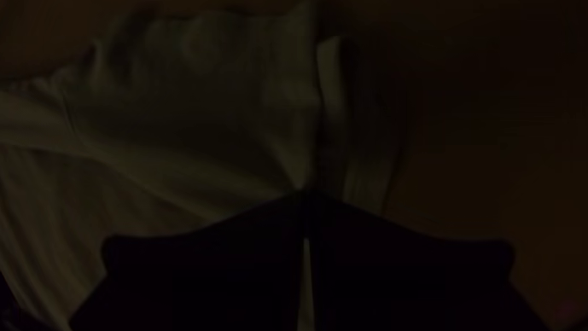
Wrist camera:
**Which object has the greater depth, the spot at x=424, y=92 or the spot at x=238, y=137? Reply in plain English.**
Of the spot at x=424, y=92 and the spot at x=238, y=137, the one farther from the camera is the spot at x=424, y=92.

**Is the spot at x=467, y=201 more remote from the camera than the spot at x=293, y=173? Return a boolean.**
true

**Is the spot at x=213, y=82 less than 80 millimeters from the camera? Return a boolean.**
false

**Range to the spot at x=205, y=119? Reply in plain English.**
Looking through the camera, the spot at x=205, y=119 is about 152 millimeters away.

**What is the depth value of the spot at x=311, y=175? Reply in plain English.**
Seen from the camera, the spot at x=311, y=175 lies at a depth of 144 millimeters.

**how far away is the spot at x=293, y=173 from the spot at x=467, y=201
Reply in plain English.**
A string stretched from the spot at x=467, y=201 to the spot at x=293, y=173 would measure 119 millimeters.

**Now find how far the spot at x=311, y=175 is from the spot at x=238, y=137. Reply in plain English.**
The distance of the spot at x=238, y=137 from the spot at x=311, y=175 is about 42 millimeters.

**Could you work out the distance between the spot at x=205, y=119 and the spot at x=424, y=92? Reply in plain English.**
The spot at x=205, y=119 and the spot at x=424, y=92 are 137 millimeters apart.

